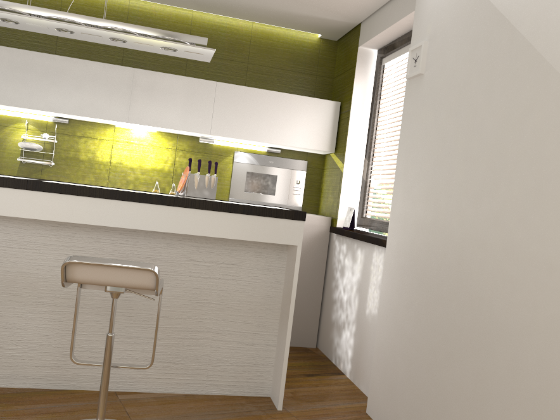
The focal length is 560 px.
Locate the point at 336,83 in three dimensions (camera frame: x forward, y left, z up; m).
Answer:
(4.98, -0.50, 1.12)

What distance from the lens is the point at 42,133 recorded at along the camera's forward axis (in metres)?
4.54

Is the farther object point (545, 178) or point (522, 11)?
point (522, 11)

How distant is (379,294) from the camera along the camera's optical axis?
11.8 ft

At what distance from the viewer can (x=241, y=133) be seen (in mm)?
4564

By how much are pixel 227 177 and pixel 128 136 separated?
0.90 metres

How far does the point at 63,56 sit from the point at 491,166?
11.8 feet

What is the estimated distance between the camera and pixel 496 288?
224 centimetres

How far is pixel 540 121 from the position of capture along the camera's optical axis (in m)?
2.09

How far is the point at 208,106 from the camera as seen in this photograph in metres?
4.49

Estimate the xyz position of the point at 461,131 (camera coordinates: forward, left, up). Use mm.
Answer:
(2628, -852, 369)

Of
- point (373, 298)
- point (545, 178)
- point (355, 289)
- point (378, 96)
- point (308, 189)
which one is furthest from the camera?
point (308, 189)

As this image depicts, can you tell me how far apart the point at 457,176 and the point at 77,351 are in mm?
2227

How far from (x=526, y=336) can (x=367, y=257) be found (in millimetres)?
1845

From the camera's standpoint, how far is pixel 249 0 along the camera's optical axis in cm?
427

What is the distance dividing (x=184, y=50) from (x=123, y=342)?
1.72 m

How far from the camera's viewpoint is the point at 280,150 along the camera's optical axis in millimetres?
4984

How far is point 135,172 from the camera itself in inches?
186

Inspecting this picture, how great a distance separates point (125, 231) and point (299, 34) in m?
2.68

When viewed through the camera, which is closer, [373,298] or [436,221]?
[436,221]

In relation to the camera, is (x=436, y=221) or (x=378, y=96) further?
(x=378, y=96)

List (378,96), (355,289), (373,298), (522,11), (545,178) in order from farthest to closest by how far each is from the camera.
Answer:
1. (378,96)
2. (355,289)
3. (373,298)
4. (522,11)
5. (545,178)

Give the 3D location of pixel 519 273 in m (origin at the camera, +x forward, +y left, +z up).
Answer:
(2.11, -0.90, -0.24)
